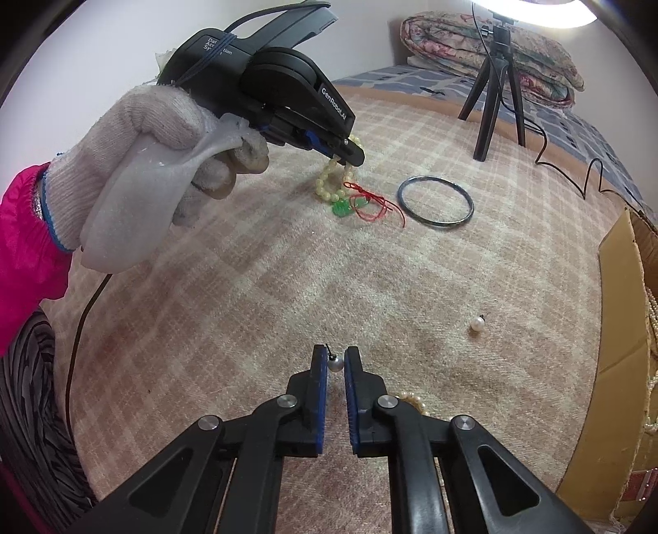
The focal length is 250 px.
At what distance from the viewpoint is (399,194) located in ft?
0.68

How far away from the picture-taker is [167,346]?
0.509ft

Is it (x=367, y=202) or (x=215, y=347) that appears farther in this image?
(x=367, y=202)

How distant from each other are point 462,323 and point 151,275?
10.16 inches

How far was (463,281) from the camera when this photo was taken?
15.4 centimetres

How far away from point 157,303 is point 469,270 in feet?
0.80

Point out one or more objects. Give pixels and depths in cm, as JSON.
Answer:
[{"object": "pearl earring", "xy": [335, 364], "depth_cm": 13.2}]

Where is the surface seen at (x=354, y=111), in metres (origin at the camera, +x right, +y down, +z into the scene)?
(0.038, -0.275, 0.331)

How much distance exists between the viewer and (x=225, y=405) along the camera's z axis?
0.427 feet

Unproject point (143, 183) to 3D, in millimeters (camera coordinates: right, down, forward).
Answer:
(-91, -49, 90)

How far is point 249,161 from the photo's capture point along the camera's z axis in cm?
13.4

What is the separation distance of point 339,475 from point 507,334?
5.07 inches

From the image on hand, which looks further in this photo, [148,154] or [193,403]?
[193,403]

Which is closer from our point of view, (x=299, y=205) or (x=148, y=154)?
(x=148, y=154)

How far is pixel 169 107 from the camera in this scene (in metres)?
0.08

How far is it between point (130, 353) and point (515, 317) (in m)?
0.29

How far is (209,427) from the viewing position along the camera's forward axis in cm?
6.1

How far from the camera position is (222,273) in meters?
0.18
